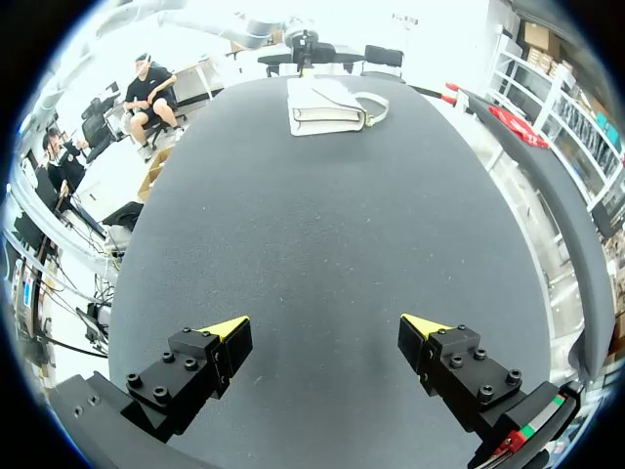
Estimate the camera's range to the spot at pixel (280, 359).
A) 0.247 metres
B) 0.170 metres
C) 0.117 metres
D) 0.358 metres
B)
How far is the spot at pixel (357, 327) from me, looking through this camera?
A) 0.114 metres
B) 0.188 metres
B)
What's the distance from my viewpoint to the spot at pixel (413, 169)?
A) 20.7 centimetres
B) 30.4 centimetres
B)
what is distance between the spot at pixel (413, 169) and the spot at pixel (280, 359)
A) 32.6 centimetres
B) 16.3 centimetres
A)
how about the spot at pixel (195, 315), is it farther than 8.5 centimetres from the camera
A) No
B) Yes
B)
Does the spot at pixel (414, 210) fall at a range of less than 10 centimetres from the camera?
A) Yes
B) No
B)
